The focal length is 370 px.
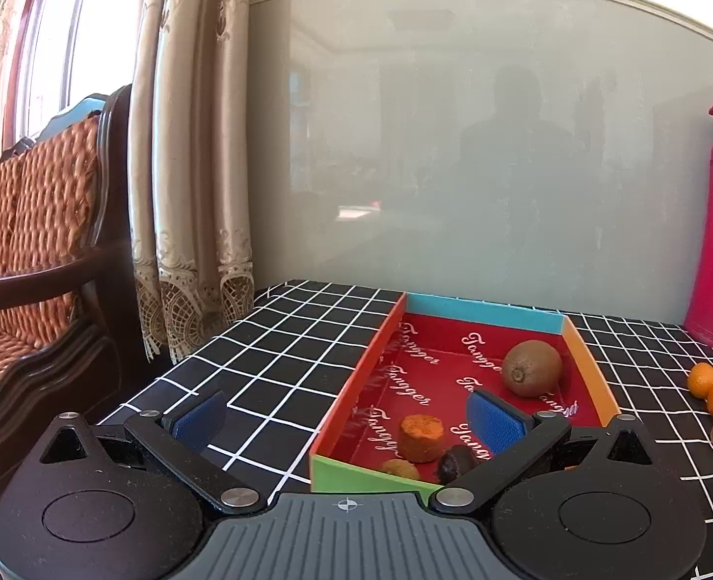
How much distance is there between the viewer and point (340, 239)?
0.594m

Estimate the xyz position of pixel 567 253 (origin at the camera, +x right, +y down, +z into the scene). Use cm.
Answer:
(32.0, -5.8, 48.9)

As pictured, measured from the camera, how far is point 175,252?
19.89 inches

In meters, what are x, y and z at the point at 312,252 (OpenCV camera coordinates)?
(-0.074, -0.064, 0.615)

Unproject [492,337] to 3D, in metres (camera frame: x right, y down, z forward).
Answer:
(0.131, 0.045, 0.335)

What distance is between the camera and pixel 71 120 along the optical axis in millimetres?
598

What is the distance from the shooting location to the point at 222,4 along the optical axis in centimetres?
43.5

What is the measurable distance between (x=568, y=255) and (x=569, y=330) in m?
0.259

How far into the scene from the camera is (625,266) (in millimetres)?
461

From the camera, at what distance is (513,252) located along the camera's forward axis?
51.7cm

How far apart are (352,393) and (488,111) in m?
0.464

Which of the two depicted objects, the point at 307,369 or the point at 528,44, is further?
the point at 528,44

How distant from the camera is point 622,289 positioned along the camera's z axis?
0.470 m

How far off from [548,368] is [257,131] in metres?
0.569

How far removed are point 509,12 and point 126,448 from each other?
64.7cm

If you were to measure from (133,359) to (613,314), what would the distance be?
848 millimetres

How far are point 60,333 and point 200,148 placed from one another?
1.536 feet

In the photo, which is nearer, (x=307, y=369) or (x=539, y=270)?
(x=307, y=369)

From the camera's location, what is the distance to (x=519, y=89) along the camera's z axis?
17.50 inches

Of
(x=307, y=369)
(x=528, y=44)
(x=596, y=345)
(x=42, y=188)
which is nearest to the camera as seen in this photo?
(x=307, y=369)

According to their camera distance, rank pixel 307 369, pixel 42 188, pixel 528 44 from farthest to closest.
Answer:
pixel 42 188 > pixel 528 44 > pixel 307 369

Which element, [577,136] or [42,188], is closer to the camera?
[577,136]

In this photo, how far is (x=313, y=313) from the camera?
449 mm
